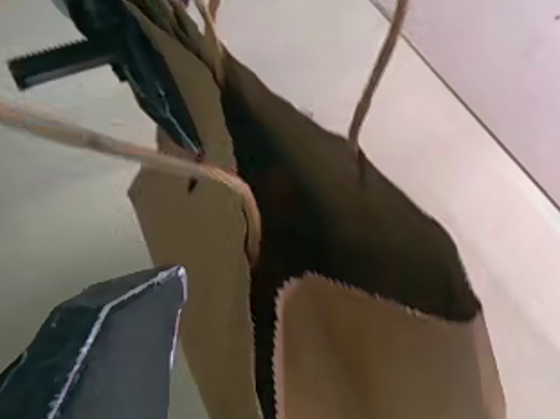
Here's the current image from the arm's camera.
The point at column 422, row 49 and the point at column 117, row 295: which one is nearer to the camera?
The point at column 117, row 295.
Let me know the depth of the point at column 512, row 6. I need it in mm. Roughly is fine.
Around 497 millimeters.
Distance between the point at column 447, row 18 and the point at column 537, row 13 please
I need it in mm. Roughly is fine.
Around 65 millimeters.
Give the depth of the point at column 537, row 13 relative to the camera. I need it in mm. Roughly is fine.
Around 488 millimeters.
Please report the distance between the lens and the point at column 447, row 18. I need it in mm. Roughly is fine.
Around 493 millimeters.
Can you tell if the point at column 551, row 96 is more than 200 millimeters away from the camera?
Yes.
